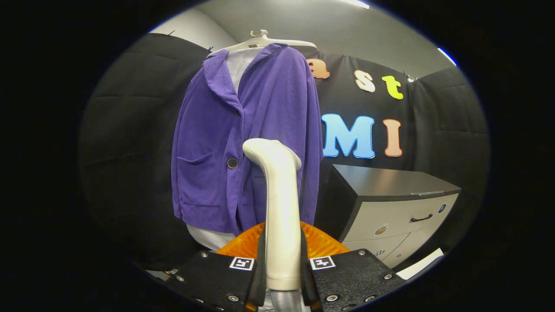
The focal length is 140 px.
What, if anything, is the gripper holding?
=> The gripper is holding a cream-white handheld device that resembles a garment steamer.
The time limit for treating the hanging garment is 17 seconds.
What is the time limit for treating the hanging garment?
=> 17 seconds
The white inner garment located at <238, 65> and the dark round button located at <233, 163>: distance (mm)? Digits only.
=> 307
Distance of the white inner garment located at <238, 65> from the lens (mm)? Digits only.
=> 287
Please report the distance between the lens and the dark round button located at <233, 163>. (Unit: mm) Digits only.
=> 263
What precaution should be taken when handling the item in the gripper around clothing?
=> Keep a firm grip on its handle and move it gently so that it does not snag or press hard against the fabric.
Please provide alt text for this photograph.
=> A wrist-camera view of a robotic gripper in front of a purple jacket on a hanger, with colourful letters on a black backdrop.
